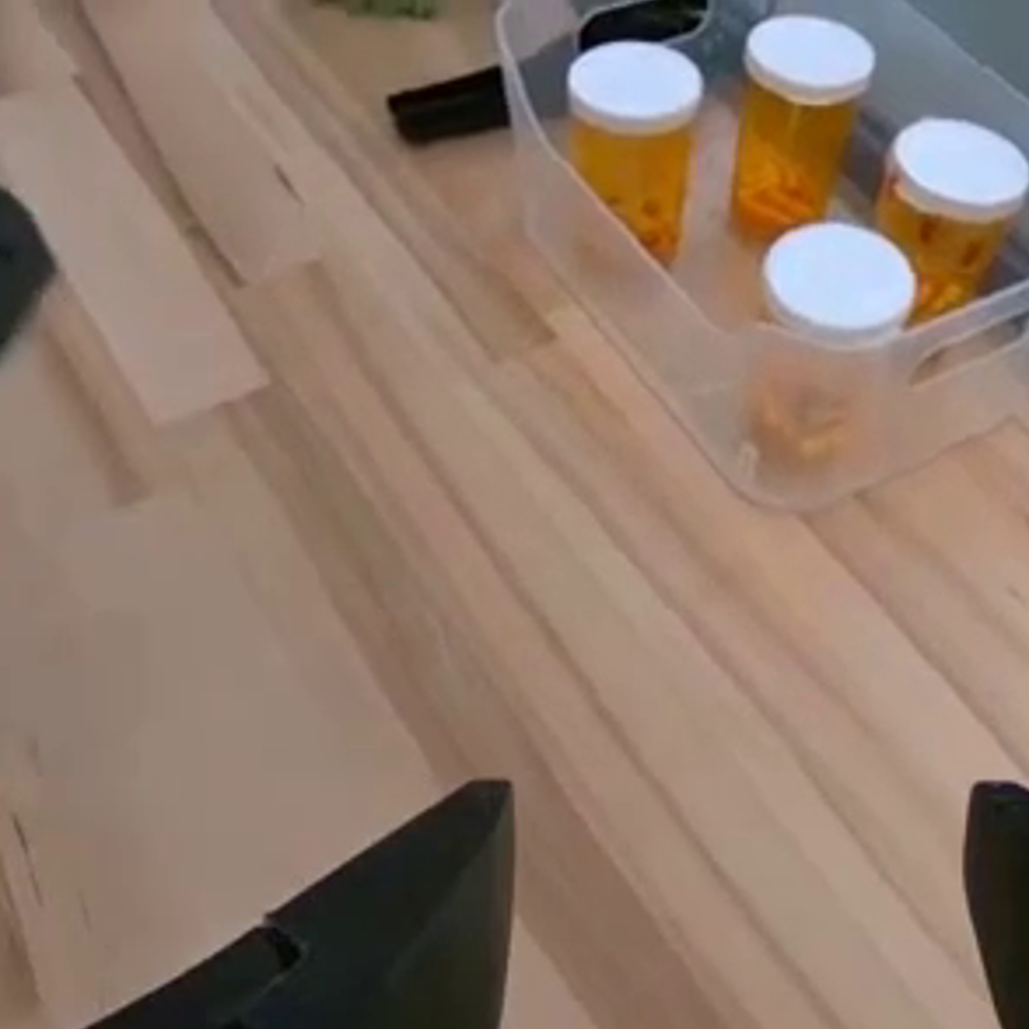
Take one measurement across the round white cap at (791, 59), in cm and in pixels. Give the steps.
Actual size ≈ 4.4 cm
Endpoints: (747, 59), (873, 59)
Apparent size = 873 - 747 = 126 px
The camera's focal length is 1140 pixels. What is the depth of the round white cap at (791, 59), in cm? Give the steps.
Distance = focal length × actual size / apparent size = 1140 × 4.4 / 126 = 39.8 cm
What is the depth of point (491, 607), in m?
0.347
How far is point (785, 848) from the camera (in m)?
0.312
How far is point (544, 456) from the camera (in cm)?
38.1
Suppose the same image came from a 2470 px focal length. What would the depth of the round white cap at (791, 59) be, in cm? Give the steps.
Distance = focal length × actual size / apparent size = 2470 × 4.4 / 126 = 86.3 cm
